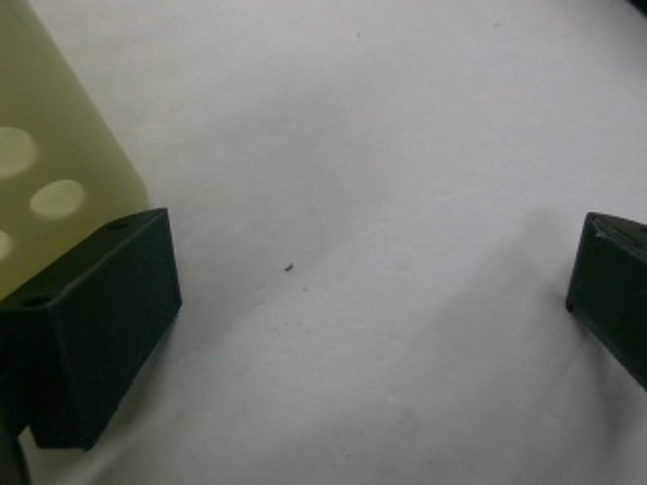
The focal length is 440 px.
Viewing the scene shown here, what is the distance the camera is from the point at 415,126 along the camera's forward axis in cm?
11.9

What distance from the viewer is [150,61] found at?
131 mm

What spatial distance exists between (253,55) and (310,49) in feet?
0.06

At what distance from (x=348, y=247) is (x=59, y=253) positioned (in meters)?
0.06

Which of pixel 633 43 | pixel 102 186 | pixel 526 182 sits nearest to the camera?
pixel 102 186

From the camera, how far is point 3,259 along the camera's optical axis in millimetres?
87

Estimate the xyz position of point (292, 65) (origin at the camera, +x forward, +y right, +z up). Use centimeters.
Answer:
(12.9, -0.9, 5.2)

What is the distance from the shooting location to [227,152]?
11.6 centimetres

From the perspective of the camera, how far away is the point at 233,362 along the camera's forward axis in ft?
0.31

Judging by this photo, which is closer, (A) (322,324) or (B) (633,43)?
(A) (322,324)

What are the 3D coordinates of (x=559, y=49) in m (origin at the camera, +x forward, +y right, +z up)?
(0.130, 0.072, 0.059)

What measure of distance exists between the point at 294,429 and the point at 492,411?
0.132 ft

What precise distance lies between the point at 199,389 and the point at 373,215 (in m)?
0.06

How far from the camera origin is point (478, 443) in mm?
85

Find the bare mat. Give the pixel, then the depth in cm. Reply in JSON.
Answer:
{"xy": [373, 152], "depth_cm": 11.5}

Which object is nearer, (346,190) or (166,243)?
(166,243)

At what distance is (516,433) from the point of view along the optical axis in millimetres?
85

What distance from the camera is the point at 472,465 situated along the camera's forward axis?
8.3cm
